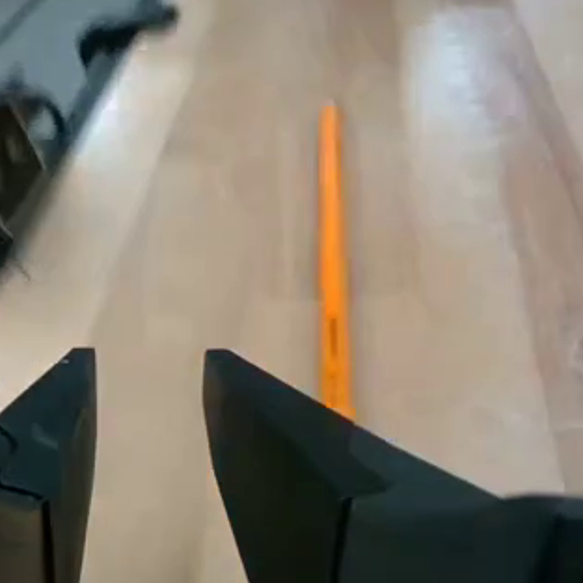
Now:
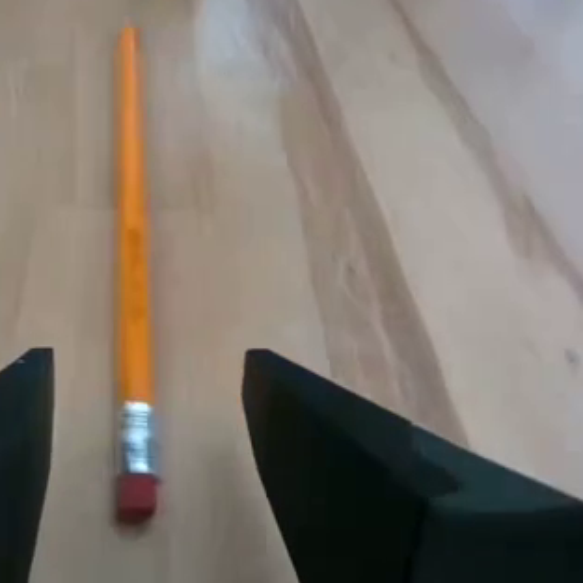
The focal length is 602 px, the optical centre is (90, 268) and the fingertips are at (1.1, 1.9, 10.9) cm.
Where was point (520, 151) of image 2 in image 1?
out of view
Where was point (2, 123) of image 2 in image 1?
[216, 220]
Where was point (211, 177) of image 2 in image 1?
[417, 254]
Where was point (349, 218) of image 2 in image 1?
out of view
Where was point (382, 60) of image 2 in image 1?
out of view
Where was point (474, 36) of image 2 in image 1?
out of view
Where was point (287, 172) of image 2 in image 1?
[508, 238]
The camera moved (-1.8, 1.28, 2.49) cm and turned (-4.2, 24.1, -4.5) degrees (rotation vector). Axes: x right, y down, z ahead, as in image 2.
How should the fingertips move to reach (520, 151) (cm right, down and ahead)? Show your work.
Same point in image 1: out of view, so can't triangulate
Depth by eye ≈ 19.3 cm
Right of the camera ≈ 14.0 cm
Down from the camera ≈ -3.8 cm
From the fingertips = (right, down, depth) − fingertips = (14.0, -3.8, 19.3) − (1.1, 1.9, 10.9) = (12.9, -5.7, 8.4) cm
Between the fingers? no
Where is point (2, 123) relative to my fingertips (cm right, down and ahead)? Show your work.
Same point in image 1: (216, 220)
Lens distortion: small
Without the rotation = (216, 220) rotated by (4.2, -24.1, 4.5) degrees = (-36, 175)
Parallax in y = 175 − 123 = 52 px
Pixels from centre = 175 − 268 = -93 px
Depth = (focal length × move down − pixels from centre × move ahead) ÷ parallax = (602 × 1.28 − (-93) × 2.49) ÷ 52 = (770.56 − (-231.57)) ÷ 52 = 1002.13 ÷ 52 = 19.3 cm
Right of the camera = (x − centre x) × depth ÷ focal length = (2 − 90) × 19.3 ÷ 602 = -2.8 cm
Down from the camera = (y − centre y) × depth ÷ focal length = (123 − 268) × 19.3 ÷ 602 = -4.6 cm
From the fingertips = (right, down, depth) − fingertips = (-2.8, -4.6, 19.3) − (1.1, 1.9, 10.9) = (-3.9, -6.5, 8.4) cm
Between the fingers? no
